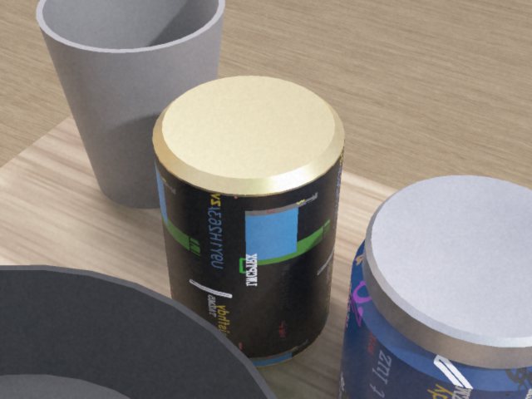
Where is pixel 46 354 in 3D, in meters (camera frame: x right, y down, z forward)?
(-0.095, 0.067, 0.327)

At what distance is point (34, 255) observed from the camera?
0.387 m

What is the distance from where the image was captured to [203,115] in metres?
0.292

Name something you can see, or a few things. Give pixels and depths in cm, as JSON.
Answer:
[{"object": "can", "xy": [251, 209], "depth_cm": 26.8}]

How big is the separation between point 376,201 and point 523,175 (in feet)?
3.584

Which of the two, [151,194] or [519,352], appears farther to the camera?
[151,194]

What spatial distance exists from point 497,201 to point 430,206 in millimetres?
25

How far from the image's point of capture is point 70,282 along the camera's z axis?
31.8cm

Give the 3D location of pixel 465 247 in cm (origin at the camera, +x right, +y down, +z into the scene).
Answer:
(6.8, 1.6, 25.6)

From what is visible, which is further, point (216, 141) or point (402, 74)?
point (402, 74)

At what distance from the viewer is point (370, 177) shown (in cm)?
141.9

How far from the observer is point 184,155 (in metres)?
0.273

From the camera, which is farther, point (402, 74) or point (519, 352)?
point (402, 74)

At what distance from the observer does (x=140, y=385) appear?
0.317 m

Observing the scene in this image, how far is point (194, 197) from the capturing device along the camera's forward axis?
27.1 centimetres

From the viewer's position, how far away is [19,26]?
1839 millimetres

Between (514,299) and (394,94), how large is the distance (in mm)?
1425

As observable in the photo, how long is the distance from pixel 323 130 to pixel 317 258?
52 millimetres
